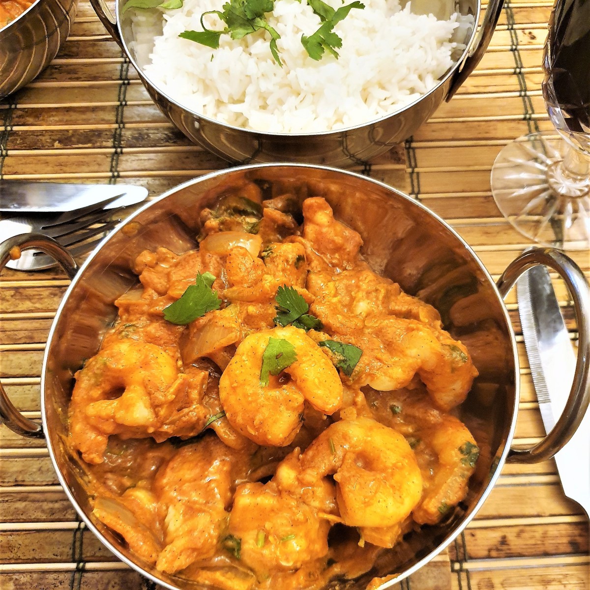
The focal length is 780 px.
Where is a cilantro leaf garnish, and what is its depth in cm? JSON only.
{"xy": [194, 301], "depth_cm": 29.5}
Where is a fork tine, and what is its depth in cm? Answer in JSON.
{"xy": [79, 213], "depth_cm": 36.5}
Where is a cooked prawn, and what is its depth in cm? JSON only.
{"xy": [132, 398], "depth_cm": 27.2}
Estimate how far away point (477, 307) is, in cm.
31.0
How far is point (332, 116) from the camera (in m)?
0.359
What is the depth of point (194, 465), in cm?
27.9
